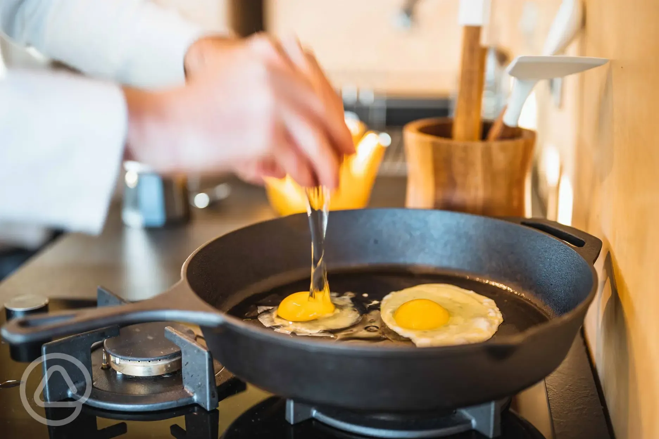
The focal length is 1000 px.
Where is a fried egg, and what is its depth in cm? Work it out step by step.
Pixel: (441, 315)
Edge pixels: (380, 310), (503, 320)
Size in pixels = sqrt((503 - 380)^2 + (320 - 310)^2) = 123 px
Real size: about 10.5 cm
Distance from the camera = focal length * real size / size in pixels = 1000 * 10.5 / 123 = 85.4 cm
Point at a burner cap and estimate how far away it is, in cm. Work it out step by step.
Pixel: (145, 349)
Edge pixels: (108, 354), (194, 337)
Size in pixels = sqrt((194 - 108)^2 + (354 - 337)^2) = 88 px
Real size: about 7.2 cm
Distance from the camera = focal length * real size / size in pixels = 1000 * 7.2 / 88 = 81.8 cm
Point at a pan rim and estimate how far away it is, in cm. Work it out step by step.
Pixel: (404, 349)
Edge pixels: (200, 299), (588, 306)
Size in pixels = sqrt((588 - 200)^2 + (306 - 299)^2) = 388 px
Real size: about 25.3 cm
Distance from the camera = focal length * real size / size in pixels = 1000 * 25.3 / 388 = 65.2 cm
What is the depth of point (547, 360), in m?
0.683
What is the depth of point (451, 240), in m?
0.967
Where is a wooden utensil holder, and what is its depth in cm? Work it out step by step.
Pixel: (466, 169)
Edge pixels: (407, 158), (525, 181)
Size in pixels = sqrt((525 - 407)^2 + (181 - 158)^2) = 120 px
Real size: about 12.1 cm
Distance from the camera = focal length * real size / size in pixels = 1000 * 12.1 / 120 = 100.8 cm
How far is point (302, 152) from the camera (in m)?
0.736
